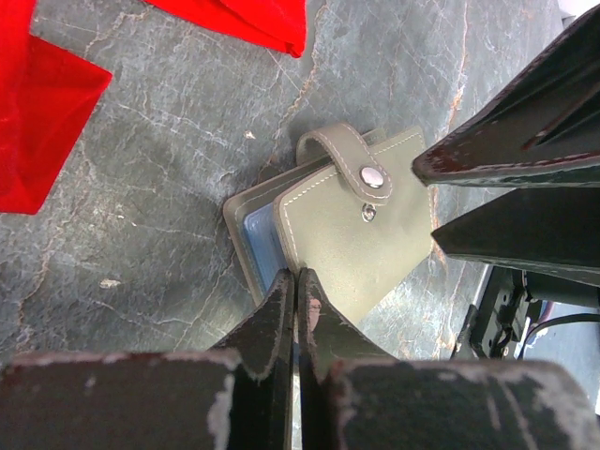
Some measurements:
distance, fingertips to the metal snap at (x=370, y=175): 4.7 cm
